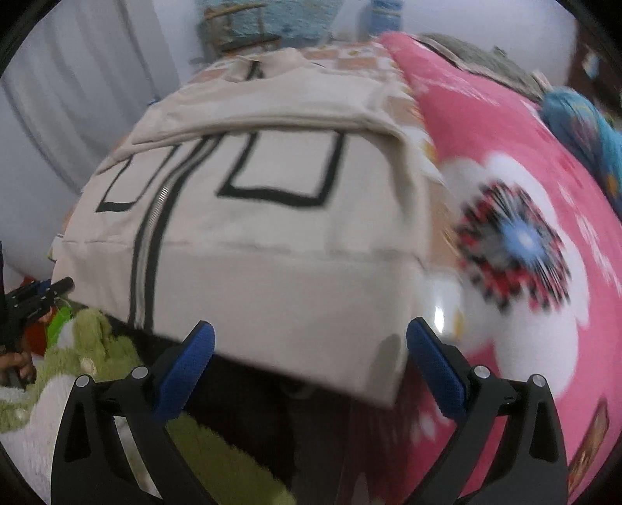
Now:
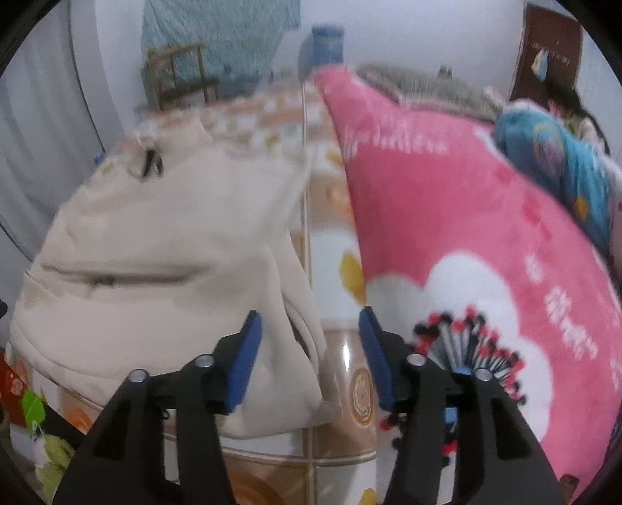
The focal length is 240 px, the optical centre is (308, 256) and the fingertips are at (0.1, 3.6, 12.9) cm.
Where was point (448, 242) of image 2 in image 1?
[499, 147]
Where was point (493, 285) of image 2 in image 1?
[534, 183]
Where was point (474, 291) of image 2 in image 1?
[521, 179]
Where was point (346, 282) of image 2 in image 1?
[427, 154]
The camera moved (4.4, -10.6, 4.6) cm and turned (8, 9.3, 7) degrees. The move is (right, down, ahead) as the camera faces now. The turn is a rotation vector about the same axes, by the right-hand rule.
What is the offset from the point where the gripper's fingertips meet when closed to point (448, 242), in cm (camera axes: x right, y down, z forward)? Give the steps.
Match in image 1: (499, 147)
Lens distortion: too large to triangulate
Depth by eye ~ 19.1 cm
Right of the camera ~ 12.7 cm
Down from the camera ~ -1.3 cm
Offset = (right, down, depth) - fingertips = (12.7, -1.3, 19.1) - (0.1, 3.6, 12.9) = (12.6, -4.9, 6.2) cm
Between the fingers? no
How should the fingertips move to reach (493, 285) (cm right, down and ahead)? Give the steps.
Match in image 1: (534, 183)
Lens distortion: too large to triangulate
Depth by eye ~ 16.4 cm
Right of the camera ~ 16.3 cm
Down from the camera ~ 2.5 cm
Offset = (right, down, depth) - fingertips = (16.3, 2.5, 16.4) - (0.1, 3.6, 12.9) = (16.2, -1.1, 3.5) cm
Between the fingers? no
